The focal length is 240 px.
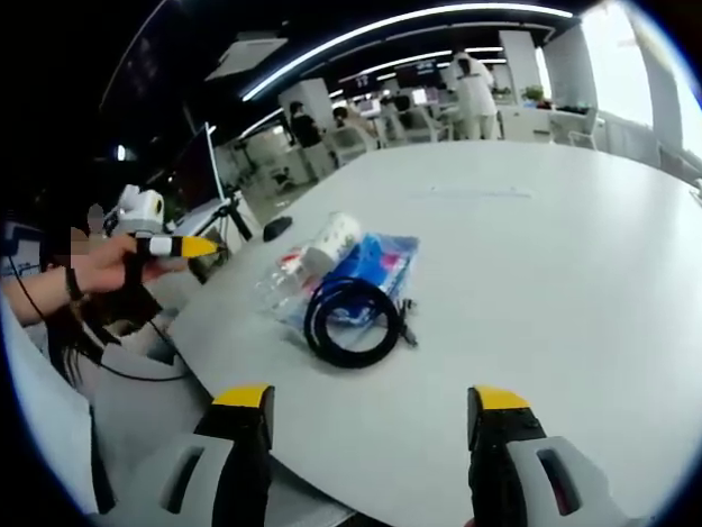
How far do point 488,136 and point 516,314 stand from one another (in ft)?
9.278

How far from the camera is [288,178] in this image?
4196 mm

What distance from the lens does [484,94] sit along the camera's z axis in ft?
5.848

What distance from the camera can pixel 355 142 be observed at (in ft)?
8.824

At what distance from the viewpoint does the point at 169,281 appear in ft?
4.618

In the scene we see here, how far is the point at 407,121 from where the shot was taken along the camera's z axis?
2371 millimetres

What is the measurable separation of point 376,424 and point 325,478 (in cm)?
7.6

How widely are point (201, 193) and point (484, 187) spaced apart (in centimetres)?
79.2

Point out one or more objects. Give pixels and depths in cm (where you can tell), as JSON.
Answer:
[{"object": "packet", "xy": [372, 260], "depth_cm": 33.3}, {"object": "coiled cable", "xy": [352, 319]}]

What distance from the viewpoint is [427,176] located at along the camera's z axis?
619 millimetres

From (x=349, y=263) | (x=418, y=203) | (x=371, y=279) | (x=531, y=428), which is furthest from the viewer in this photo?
(x=418, y=203)

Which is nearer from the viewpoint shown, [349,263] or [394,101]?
[349,263]

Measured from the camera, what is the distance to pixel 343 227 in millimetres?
365

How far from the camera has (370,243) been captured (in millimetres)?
337

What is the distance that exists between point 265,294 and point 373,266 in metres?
0.215

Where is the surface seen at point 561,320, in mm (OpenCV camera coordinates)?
(234, 61, 182)

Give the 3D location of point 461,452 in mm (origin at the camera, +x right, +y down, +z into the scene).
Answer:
(90, 157, 135)

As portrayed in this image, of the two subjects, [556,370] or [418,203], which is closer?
[556,370]
